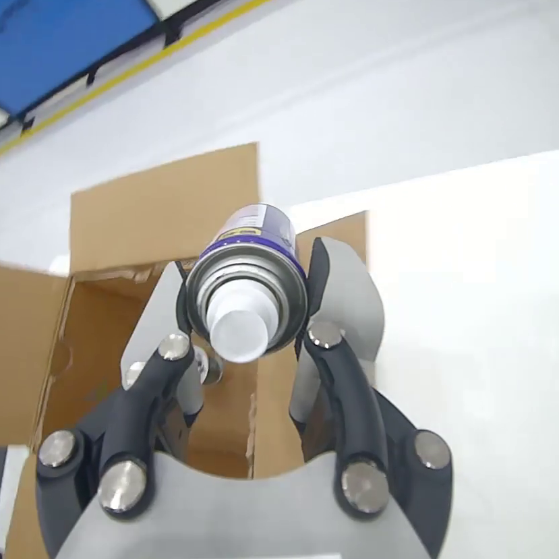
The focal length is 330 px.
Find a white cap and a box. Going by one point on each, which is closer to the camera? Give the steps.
White cap: at (243, 308), depth: about 8.5 cm
Box: at (34, 347), depth: about 39.8 cm
Comparison: 8.5 < 39.8
Closer: white cap
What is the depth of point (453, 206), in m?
0.428
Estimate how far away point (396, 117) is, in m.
1.204
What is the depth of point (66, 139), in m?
2.146
